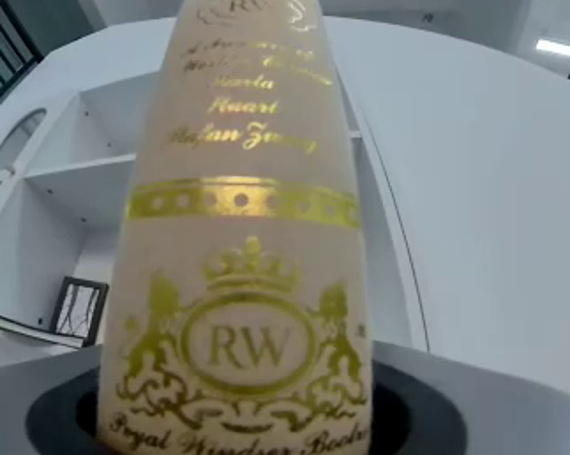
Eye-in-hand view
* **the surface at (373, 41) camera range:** 101.1 cm
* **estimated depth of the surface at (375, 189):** 35.0 cm
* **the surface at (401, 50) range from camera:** 95.9 cm
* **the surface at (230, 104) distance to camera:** 6.5 cm
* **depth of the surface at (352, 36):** 104.7 cm
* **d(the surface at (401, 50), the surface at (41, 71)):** 261.9 cm
